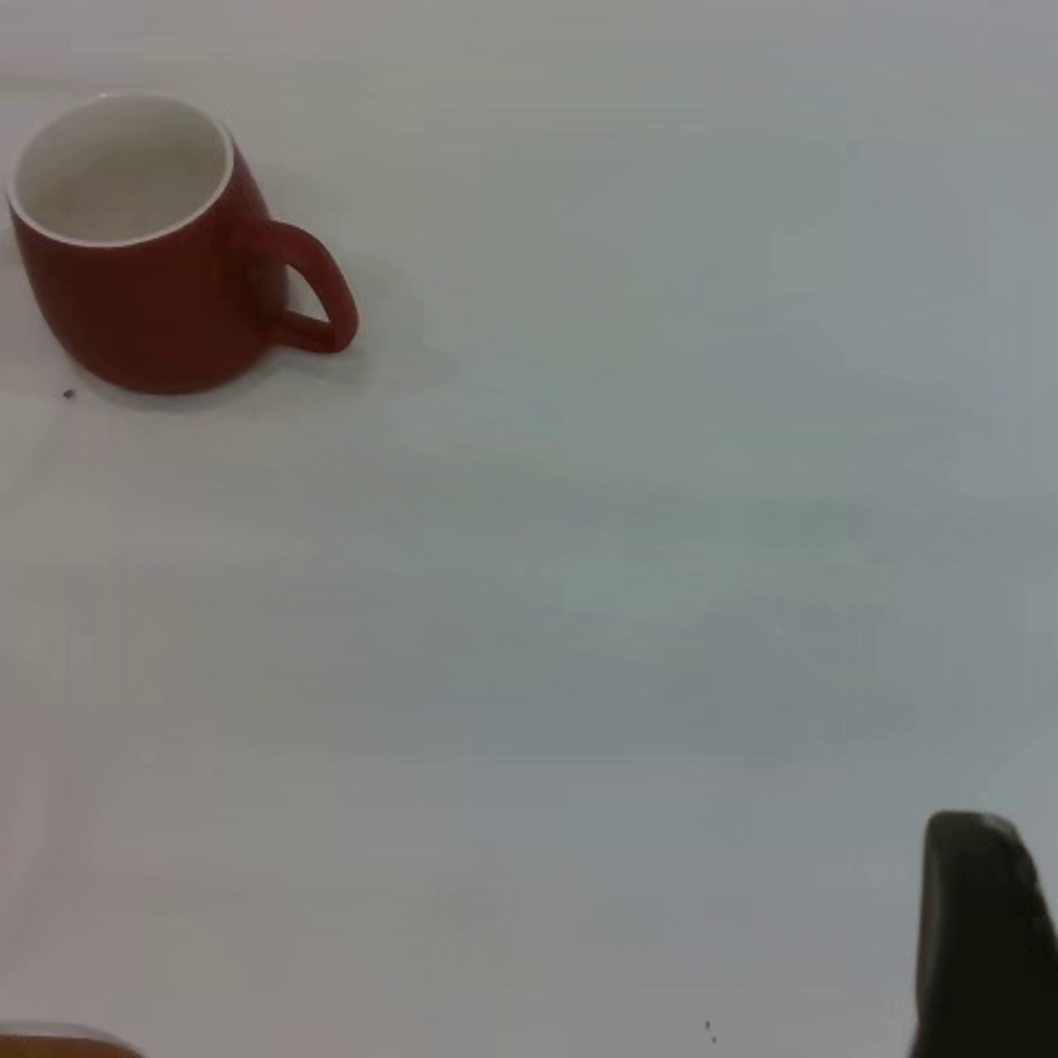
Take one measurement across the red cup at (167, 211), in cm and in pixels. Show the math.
True span ≈ 11.0 cm
Endpoints: (134, 96), (218, 383)
Apparent span = √((218 - 134)² + (383 - 96)²) = 299 px
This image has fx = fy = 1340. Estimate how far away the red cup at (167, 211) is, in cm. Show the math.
Depth = focal length × true span / apparent span = 1340 × 11.0 / 299 = 49.3 cm
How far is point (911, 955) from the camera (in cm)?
45.5
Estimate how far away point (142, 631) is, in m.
0.49
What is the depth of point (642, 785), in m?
0.48
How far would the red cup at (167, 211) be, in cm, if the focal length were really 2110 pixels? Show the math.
Depth = focal length × true span / apparent span = 2110 × 11.0 / 299 = 77.6 cm
